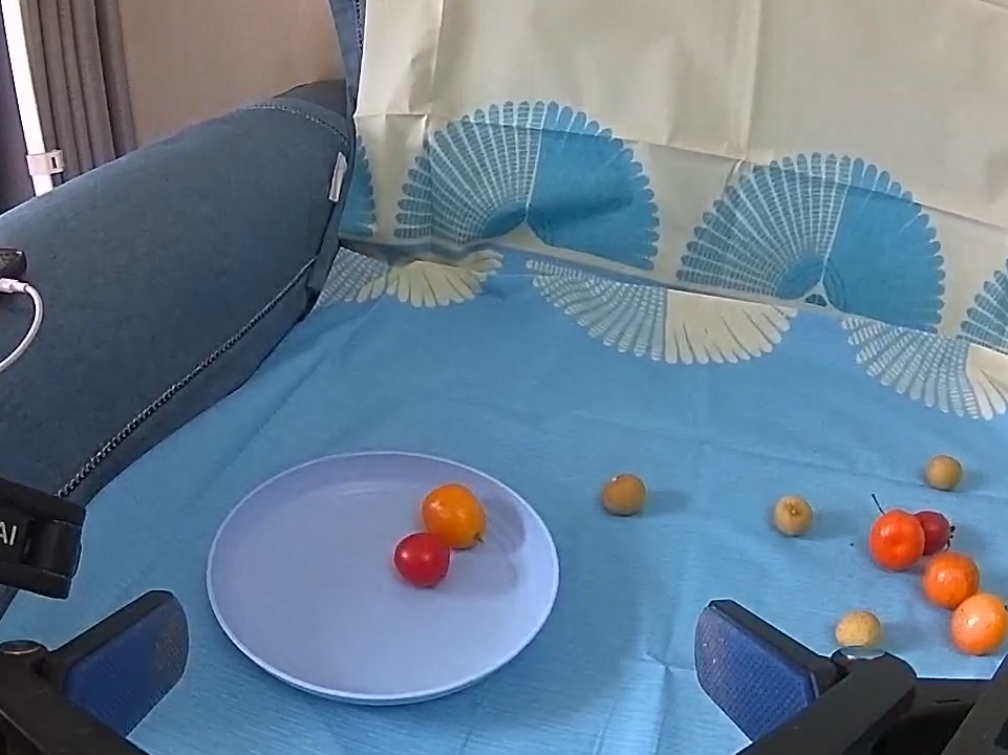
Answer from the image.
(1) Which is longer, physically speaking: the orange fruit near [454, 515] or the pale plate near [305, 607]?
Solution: the pale plate
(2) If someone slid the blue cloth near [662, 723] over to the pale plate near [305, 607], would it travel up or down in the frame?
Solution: up
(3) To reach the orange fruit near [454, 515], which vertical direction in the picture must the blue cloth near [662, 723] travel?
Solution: up
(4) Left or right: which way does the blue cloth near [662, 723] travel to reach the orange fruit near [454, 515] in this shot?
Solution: left
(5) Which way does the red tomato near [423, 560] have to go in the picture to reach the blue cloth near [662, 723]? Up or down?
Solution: down
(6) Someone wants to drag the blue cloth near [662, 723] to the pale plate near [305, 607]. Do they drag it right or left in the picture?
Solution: left
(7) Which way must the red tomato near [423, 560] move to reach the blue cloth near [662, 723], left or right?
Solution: right
